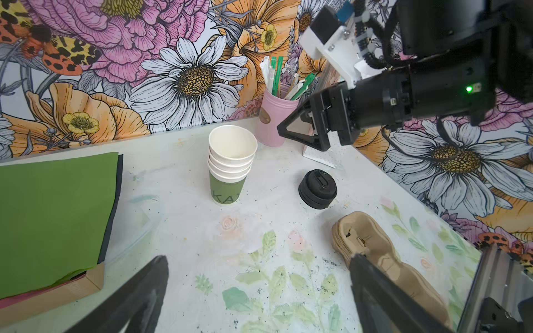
Input: Work out how far left or right the brown pulp cup carrier is from the claw. Tell me briefly.
Output: 22.5 centimetres to the right, approximately.
Input: how much further forward from the jaw tips to the brown pulp cup carrier
Tell me briefly.
Output: Still 23.5 centimetres.
